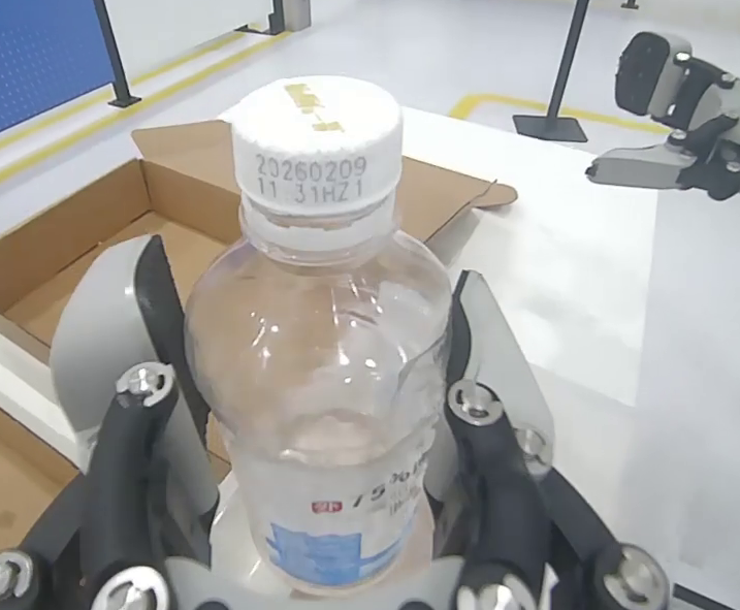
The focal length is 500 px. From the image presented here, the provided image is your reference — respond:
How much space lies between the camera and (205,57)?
9.582 ft

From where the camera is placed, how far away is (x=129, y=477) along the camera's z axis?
7.7 centimetres

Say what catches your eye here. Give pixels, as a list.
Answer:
- clear plastic bottle (320, 372)

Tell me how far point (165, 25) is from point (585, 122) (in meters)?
2.312

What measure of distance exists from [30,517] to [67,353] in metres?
0.285

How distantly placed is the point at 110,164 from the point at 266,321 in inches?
90.84

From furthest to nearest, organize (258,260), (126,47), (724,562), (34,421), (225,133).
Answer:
(126,47) → (724,562) → (225,133) → (34,421) → (258,260)

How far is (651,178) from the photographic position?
0.294 metres

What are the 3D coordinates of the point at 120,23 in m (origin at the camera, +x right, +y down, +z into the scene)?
(-1.290, -1.466, 2.324)

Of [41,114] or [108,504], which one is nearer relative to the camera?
[108,504]

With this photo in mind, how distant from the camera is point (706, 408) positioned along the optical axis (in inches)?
52.05

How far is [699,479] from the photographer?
46.59 inches

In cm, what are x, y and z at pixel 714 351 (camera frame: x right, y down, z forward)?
(95.7, 12.7, 146.0)

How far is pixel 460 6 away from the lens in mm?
3798

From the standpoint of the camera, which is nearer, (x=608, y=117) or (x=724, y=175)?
(x=724, y=175)

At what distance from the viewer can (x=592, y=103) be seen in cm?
258.9

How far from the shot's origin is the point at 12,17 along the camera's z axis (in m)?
1.848

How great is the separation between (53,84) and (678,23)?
4096mm
